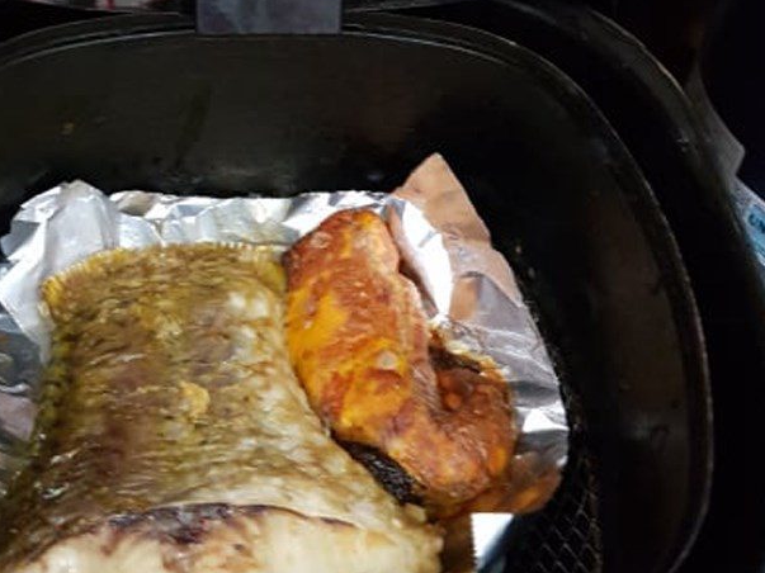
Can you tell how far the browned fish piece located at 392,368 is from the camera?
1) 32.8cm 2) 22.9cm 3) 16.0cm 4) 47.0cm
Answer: 4)
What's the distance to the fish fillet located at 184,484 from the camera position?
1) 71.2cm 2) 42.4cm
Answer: 2)
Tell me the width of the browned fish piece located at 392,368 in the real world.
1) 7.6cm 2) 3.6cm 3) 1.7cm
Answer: 2)
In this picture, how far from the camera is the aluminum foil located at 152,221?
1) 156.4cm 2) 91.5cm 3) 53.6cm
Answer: 3)
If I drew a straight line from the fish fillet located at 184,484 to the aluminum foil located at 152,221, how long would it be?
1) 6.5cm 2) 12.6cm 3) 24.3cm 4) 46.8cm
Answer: 2)
